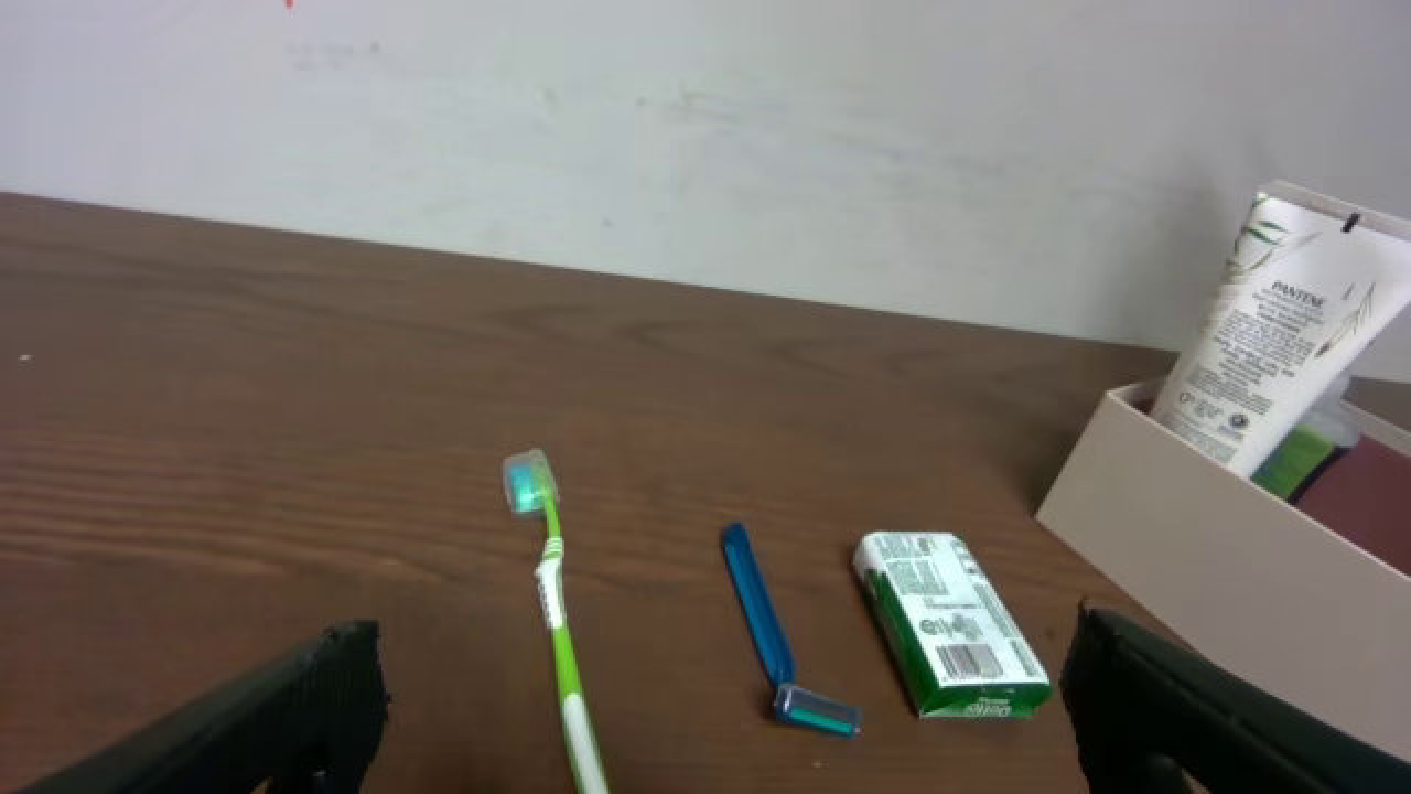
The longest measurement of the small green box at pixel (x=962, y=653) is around 0.086 m.
